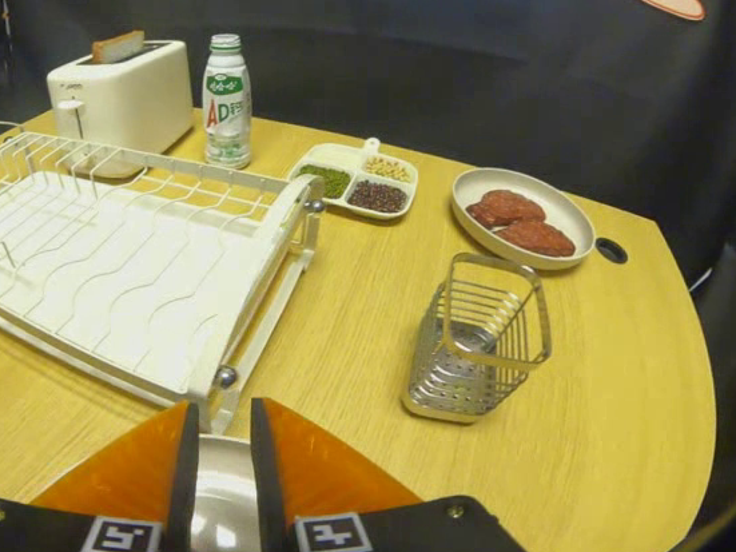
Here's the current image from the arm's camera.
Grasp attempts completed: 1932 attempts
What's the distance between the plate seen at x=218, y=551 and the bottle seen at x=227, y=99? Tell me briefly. Approximately 20 in.
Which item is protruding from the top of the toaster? A slice of bread
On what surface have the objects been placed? The objects are on a light wood-coloured table.
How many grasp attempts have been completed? 1932 attempts
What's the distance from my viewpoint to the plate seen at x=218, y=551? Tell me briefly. Estimated at 8 in.
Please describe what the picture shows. The picture shows a gripper above a table that holds a toaster, a bottle, a white dish rack, a divided dish of beans and grains, a metal basket, and a round dish with two reddish-brown pieces of food.
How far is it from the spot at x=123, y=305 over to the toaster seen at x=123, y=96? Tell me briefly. That's roughly 11 in.
